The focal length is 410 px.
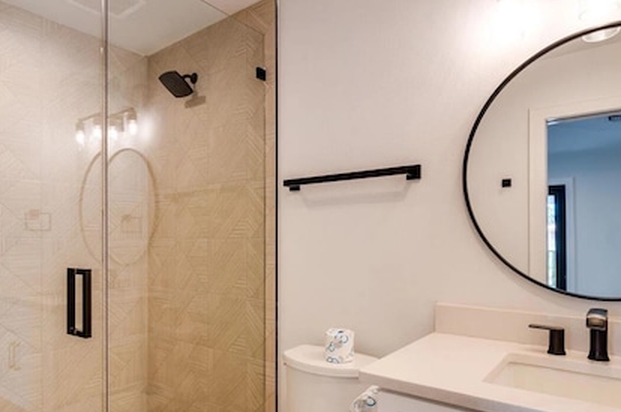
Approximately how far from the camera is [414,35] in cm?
165

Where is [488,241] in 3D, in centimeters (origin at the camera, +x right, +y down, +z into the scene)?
(61, 13, 140)

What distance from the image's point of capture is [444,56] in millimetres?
1571

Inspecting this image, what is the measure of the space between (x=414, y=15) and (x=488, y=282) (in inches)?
41.4

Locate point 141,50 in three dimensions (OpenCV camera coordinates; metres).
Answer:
(-0.80, -0.73, 2.08)

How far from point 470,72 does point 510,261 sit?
2.25 feet

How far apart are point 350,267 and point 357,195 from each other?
306 millimetres

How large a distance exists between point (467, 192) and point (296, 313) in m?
0.95

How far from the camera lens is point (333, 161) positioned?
1.84m

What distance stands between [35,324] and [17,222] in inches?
20.1

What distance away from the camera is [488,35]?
1.48 metres

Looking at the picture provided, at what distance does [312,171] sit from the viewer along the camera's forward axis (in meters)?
1.91

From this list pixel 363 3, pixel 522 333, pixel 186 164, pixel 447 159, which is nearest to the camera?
pixel 522 333

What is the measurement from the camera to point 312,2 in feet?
6.53

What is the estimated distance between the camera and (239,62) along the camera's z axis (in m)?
2.16

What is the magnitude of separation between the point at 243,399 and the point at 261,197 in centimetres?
102

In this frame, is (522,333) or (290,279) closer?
(522,333)

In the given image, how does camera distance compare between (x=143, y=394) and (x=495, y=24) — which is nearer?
(x=495, y=24)

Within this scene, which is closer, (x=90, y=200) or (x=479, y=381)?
(x=479, y=381)

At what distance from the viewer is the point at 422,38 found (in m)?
1.63

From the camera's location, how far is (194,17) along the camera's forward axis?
2.15 m

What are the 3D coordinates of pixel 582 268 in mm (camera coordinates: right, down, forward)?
(840, 198, 1231)

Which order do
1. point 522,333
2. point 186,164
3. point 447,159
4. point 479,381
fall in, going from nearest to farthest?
1. point 479,381
2. point 522,333
3. point 447,159
4. point 186,164
